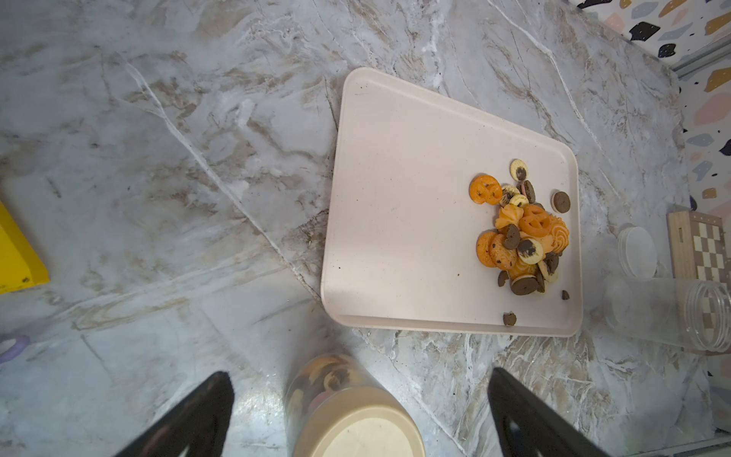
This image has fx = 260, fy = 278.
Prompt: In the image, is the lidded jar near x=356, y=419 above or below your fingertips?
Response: Below

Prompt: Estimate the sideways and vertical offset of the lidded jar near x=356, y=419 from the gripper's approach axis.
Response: 0.3 centimetres to the left; 6.8 centimetres down

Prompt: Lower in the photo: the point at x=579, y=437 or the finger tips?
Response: The point at x=579, y=437

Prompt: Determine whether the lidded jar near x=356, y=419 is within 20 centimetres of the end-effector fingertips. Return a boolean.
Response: True

